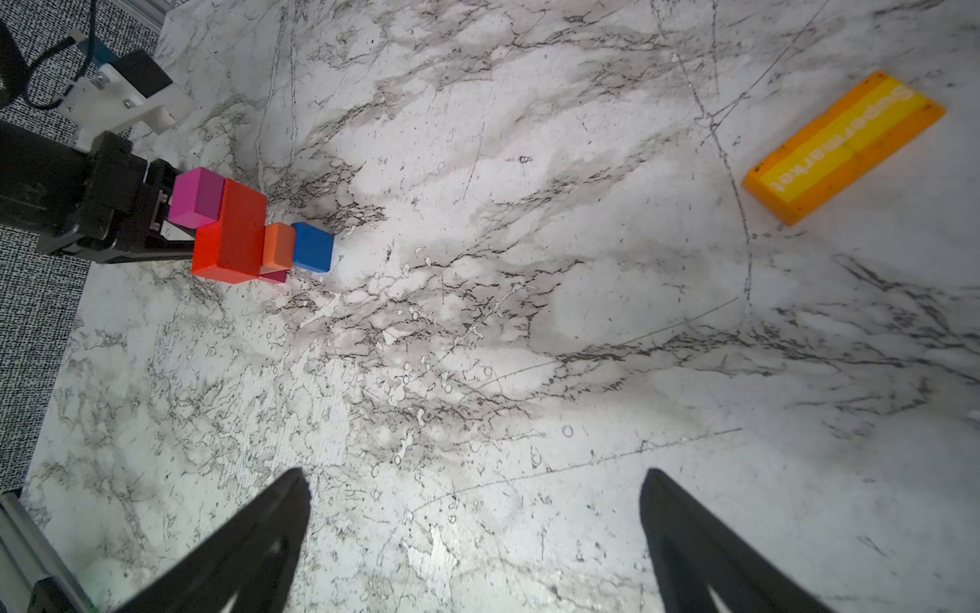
Which way, right or left, is the wrong direction to pan the camera to centre the red block at 226,260?
right
Going to the magenta block at 199,186 and then back again, does the gripper move leftward first, in the camera's view?
yes
If the gripper is at the image centre, which way, left or right, must it move in the image to get away from the red block at 226,260?
right
